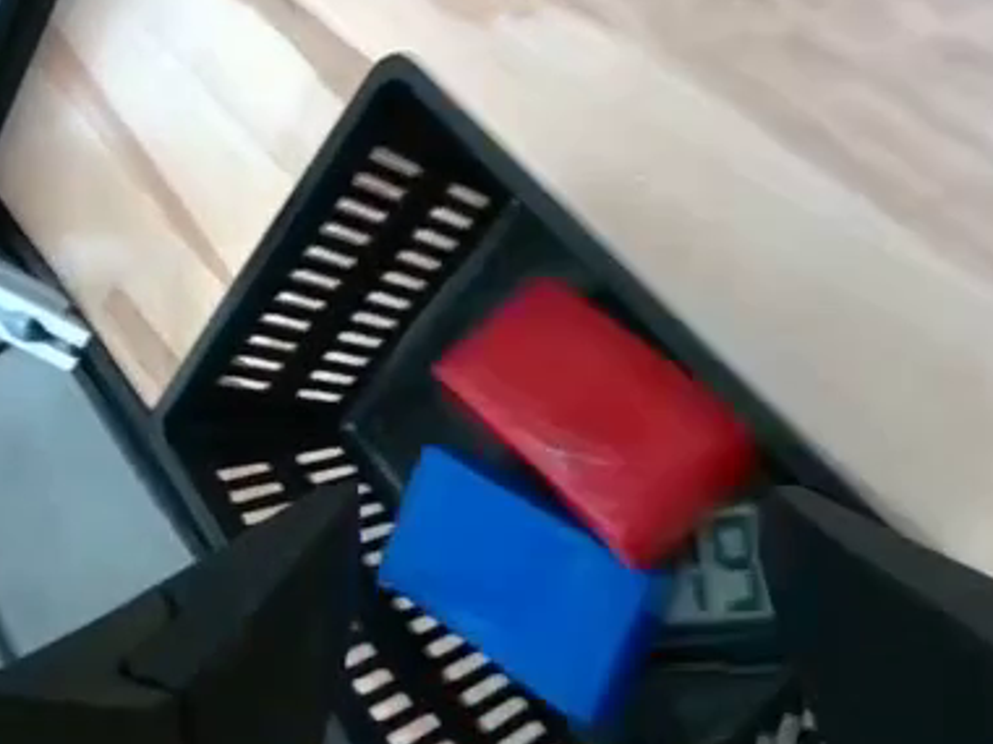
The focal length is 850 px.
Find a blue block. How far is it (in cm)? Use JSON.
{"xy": [523, 586], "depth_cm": 18.2}
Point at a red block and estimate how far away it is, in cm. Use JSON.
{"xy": [591, 424], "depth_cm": 17.0}
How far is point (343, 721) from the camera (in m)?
0.178
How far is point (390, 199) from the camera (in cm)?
19.5
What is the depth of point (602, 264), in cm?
14.8
